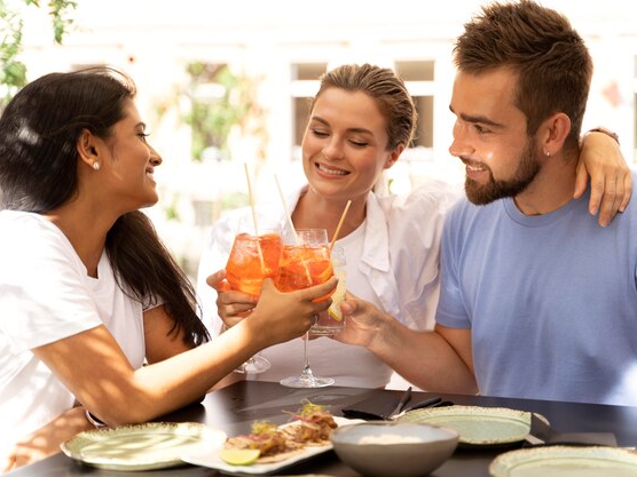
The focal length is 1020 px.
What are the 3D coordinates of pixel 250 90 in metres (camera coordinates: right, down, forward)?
(-0.92, -2.01, 13.80)

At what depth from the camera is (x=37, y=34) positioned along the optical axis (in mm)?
14158

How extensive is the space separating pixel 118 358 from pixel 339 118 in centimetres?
126

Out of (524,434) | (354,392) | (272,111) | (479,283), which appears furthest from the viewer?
(272,111)

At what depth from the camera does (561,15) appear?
2.90m

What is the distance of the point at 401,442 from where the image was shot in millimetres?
1767

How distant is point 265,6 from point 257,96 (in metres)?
1.23

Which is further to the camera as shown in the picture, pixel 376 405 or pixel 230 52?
pixel 230 52

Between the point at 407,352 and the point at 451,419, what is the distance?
79 cm

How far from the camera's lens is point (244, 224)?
3.24 metres

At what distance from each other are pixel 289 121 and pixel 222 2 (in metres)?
1.86

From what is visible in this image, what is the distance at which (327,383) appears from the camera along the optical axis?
2.68 metres

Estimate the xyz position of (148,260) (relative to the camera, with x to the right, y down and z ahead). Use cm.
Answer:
(-47, 6, 282)

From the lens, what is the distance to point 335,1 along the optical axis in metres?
13.5

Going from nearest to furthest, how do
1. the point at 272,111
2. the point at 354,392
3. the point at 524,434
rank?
the point at 524,434
the point at 354,392
the point at 272,111

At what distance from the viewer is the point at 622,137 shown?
42.0 feet

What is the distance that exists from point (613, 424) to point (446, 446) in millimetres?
570

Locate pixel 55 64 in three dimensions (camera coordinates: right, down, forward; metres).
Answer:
(-3.70, -2.45, 14.33)

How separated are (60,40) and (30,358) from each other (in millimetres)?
1748

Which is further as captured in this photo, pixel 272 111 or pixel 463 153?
pixel 272 111

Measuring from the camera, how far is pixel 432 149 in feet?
44.3

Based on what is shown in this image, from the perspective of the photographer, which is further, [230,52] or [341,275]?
[230,52]

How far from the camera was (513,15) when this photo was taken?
2.87m
